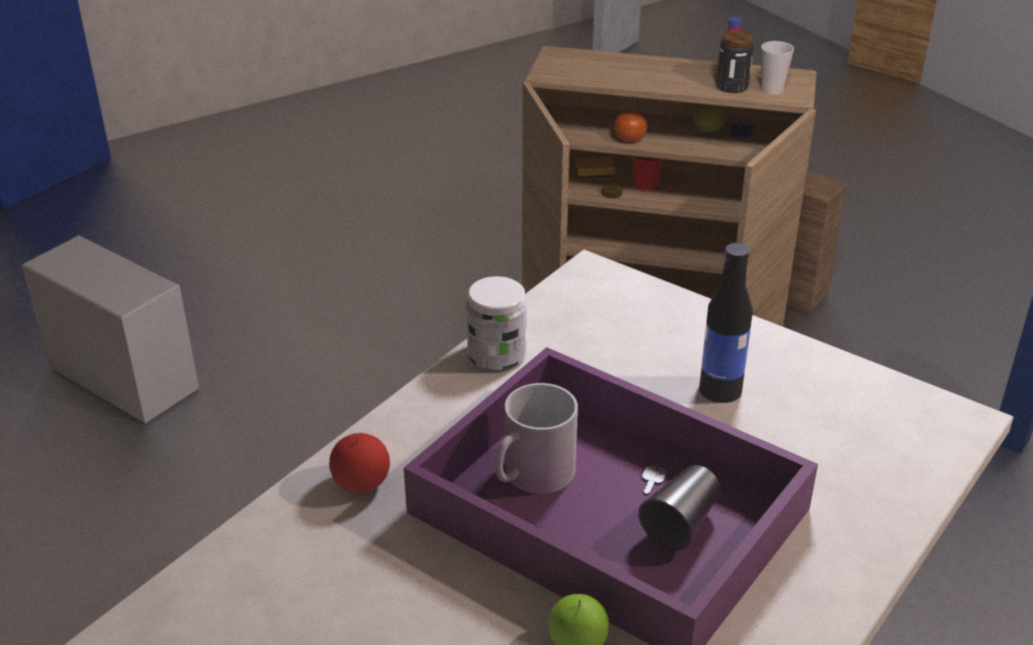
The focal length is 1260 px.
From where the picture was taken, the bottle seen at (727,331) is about 1.7 m away.
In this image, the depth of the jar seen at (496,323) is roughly 1.7 m.
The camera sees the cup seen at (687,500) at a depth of 1.5 m.
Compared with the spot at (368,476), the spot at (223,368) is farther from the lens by 1.7 m.
